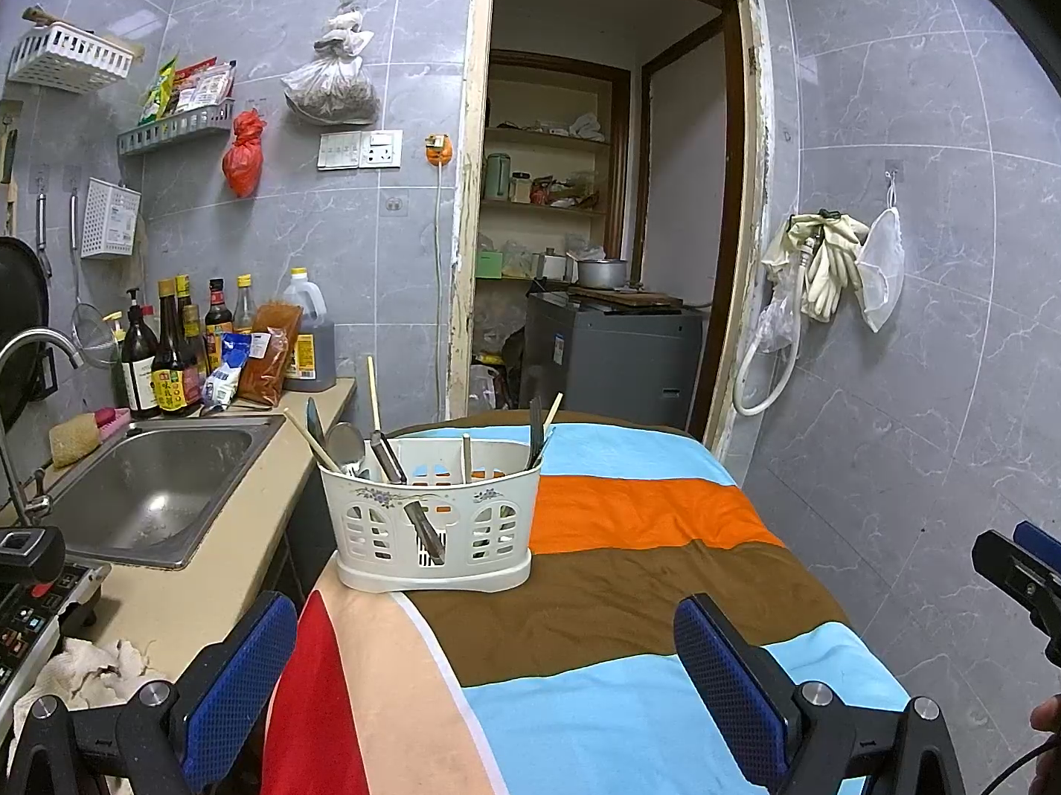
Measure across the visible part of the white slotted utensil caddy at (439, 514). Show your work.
Real size ≈ 17.4 cm
Endpoints: (330, 514), (533, 514)
Size in the image = 533 - 330 = 203 px
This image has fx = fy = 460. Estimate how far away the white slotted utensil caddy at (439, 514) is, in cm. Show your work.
Depth = focal length * real size / size in the image = 460 * 17.4 / 203 = 39.4 cm
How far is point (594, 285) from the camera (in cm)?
158.2
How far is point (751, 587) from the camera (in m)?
0.412
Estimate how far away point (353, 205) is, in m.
0.796
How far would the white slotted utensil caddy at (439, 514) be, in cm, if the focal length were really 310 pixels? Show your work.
Depth = focal length * real size / size in the image = 310 * 17.4 / 203 = 26.6 cm
